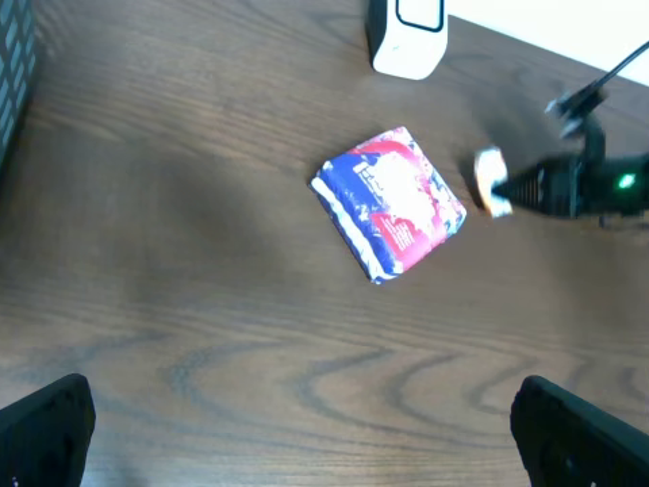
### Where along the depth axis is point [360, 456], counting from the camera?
40.1 centimetres.

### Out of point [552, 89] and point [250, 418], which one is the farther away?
Point [552, 89].

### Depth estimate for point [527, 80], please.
71.2 centimetres.

